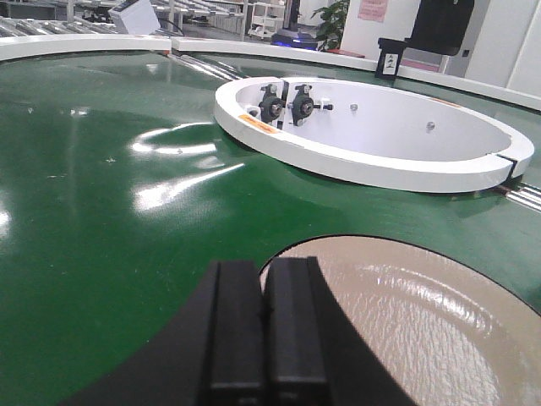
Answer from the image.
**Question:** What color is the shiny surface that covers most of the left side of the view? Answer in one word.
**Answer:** Green

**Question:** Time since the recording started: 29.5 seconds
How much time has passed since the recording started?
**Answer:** 29.5 seconds have passed since the recording started.

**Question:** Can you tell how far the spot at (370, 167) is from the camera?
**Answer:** Approximately 553 millimetres

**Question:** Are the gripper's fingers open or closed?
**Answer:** The gripper looks closed, with its two dark fingers together.

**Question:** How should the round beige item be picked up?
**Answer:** Grip it gently by its rim.

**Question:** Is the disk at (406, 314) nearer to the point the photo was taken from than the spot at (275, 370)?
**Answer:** No

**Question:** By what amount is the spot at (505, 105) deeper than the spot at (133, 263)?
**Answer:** Approximately 944 millimetres

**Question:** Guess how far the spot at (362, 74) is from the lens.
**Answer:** Approximately 1445 millimetres

